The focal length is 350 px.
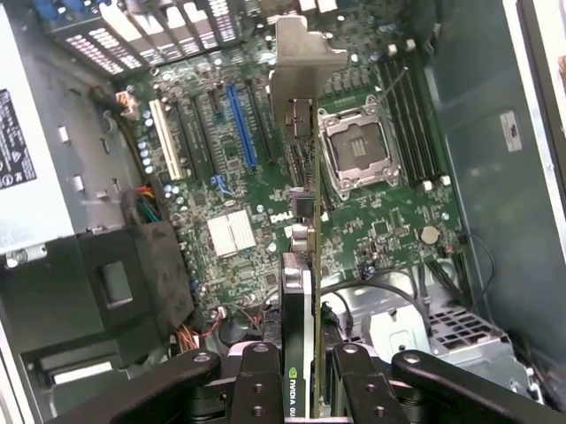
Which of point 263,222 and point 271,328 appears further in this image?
point 263,222

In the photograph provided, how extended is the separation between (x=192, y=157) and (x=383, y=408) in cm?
34.4

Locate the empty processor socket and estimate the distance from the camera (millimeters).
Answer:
(355, 146), 378 millimeters

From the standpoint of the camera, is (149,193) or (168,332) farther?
(149,193)

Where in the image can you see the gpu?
[305,265]

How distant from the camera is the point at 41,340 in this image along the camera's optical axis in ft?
0.79

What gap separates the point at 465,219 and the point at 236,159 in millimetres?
258

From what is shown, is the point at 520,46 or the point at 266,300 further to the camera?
the point at 266,300

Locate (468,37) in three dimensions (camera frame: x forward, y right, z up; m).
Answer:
(0.294, 0.159, 0.153)

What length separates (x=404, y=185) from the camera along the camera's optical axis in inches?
15.05

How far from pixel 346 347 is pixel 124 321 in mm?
201

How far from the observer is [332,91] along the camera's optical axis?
37.6cm

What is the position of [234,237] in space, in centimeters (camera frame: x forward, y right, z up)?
(37.6, -5.1, -2.3)

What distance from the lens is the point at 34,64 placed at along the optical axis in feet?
0.81

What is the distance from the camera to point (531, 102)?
0.763ft

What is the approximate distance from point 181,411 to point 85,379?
215 mm

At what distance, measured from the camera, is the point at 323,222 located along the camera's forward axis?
15.15 inches

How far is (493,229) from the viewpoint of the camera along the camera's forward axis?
0.33 metres

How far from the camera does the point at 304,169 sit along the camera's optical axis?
0.38m
